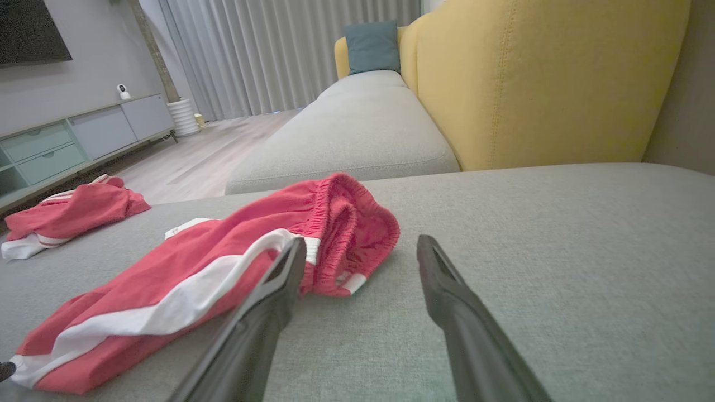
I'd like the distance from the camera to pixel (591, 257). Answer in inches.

8.6in.

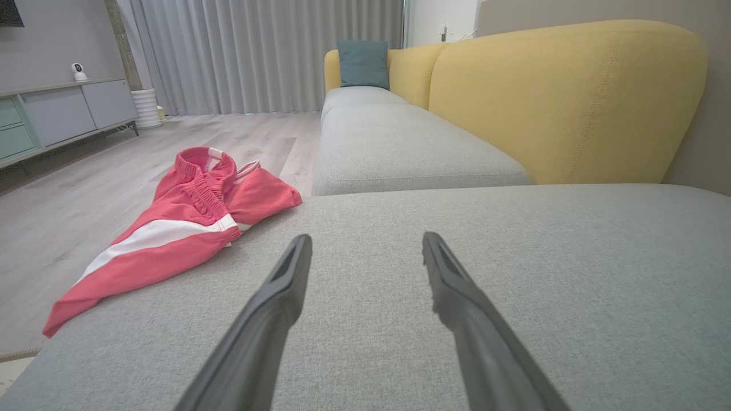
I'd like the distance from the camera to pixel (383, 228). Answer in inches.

14.6in.

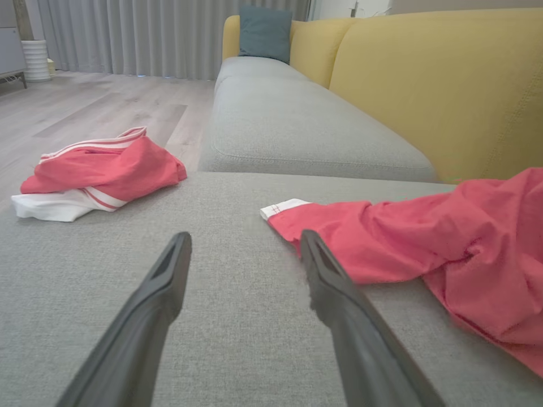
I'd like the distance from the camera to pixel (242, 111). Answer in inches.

31.9in.

